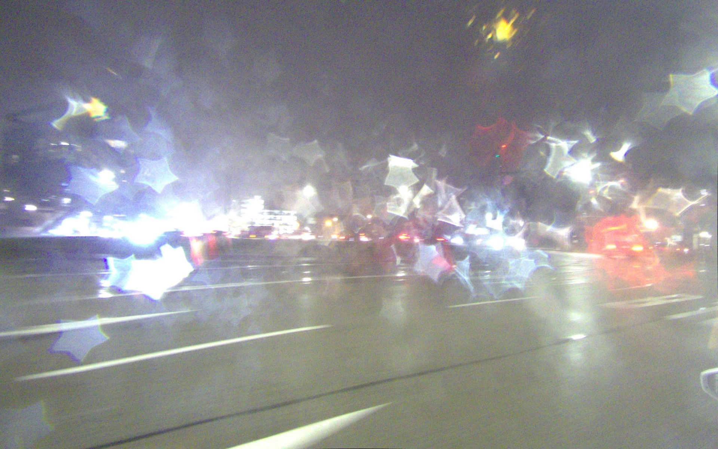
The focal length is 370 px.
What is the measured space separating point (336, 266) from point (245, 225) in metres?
52.1

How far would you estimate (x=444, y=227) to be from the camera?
2799 centimetres

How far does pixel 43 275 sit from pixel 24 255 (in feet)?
19.9

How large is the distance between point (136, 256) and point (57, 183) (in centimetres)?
5720

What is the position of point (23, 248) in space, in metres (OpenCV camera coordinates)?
(-14.19, 0.85, 15.44)

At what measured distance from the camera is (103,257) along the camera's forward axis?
13.7 m

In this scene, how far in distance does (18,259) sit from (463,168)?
2490cm

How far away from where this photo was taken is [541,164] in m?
25.5

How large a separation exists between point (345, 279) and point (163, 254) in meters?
8.69

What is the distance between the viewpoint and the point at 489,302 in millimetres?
7505

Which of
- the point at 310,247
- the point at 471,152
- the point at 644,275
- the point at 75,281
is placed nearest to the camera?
the point at 75,281

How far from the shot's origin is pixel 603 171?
23783 mm

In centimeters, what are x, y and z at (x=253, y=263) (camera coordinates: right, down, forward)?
(-375, 121, 1278)

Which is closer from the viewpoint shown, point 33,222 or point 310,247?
point 310,247

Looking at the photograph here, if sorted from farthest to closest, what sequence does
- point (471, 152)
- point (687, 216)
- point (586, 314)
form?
point (687, 216)
point (471, 152)
point (586, 314)

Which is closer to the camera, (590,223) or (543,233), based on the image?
(590,223)

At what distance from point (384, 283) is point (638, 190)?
88754mm

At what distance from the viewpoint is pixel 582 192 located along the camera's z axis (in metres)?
24.8

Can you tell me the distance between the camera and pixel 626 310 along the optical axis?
23.8ft

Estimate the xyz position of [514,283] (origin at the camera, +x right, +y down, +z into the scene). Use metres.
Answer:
(4.30, 1.52, 10.34)

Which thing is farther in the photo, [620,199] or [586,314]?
[620,199]

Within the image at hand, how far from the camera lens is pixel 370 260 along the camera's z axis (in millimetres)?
15754

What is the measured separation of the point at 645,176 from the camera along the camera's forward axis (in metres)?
75.9
